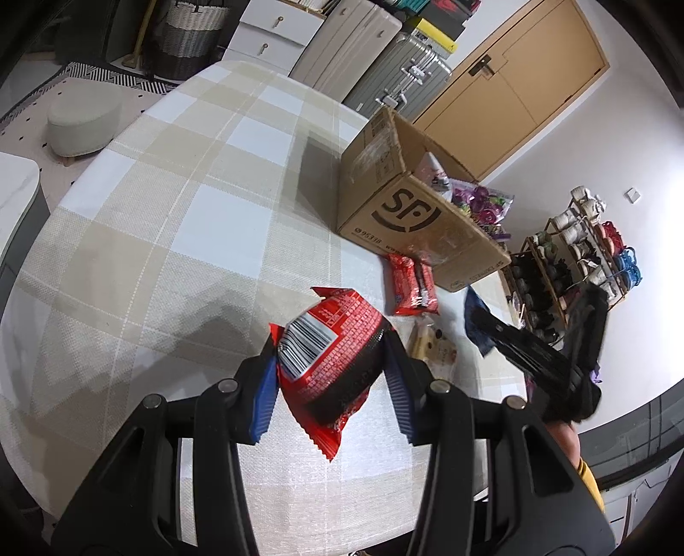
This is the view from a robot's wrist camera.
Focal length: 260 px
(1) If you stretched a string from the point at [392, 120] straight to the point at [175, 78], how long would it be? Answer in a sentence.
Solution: I'd say 167cm.
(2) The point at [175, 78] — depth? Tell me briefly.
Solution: 108cm or so.
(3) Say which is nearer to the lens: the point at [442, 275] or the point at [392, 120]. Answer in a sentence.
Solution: The point at [392, 120] is in front.
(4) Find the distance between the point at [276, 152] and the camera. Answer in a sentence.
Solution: It's roughly 34cm from the lens.
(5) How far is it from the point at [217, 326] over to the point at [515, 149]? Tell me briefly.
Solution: Approximately 325cm.
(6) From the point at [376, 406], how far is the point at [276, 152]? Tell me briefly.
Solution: Looks like 34cm.
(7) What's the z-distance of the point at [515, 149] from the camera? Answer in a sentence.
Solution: I'd say 222cm.
